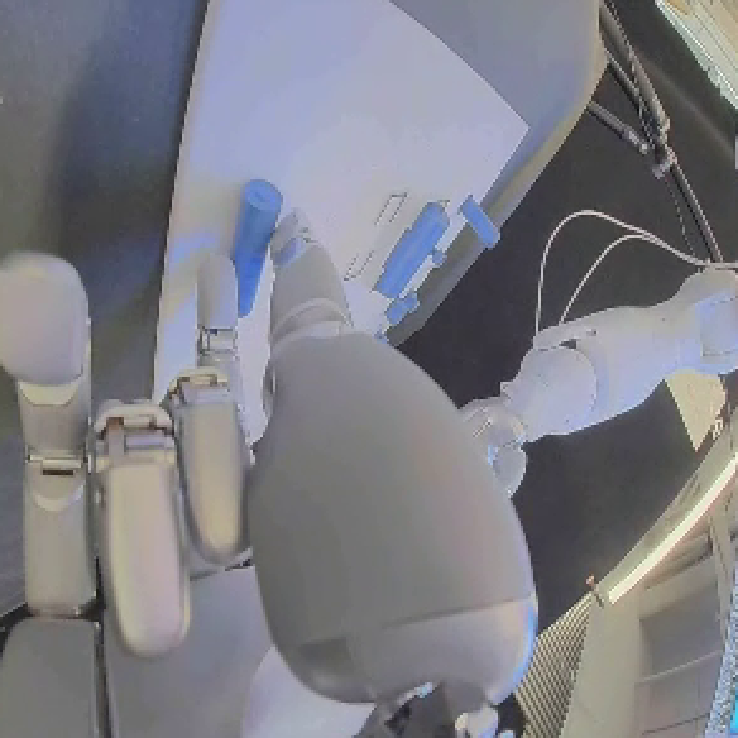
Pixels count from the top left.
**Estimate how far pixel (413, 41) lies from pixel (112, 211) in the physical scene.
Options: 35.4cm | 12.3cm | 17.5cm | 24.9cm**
12.3cm

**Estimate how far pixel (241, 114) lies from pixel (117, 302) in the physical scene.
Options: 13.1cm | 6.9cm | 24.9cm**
6.9cm

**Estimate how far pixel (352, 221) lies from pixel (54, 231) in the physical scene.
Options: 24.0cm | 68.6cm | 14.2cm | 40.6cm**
14.2cm

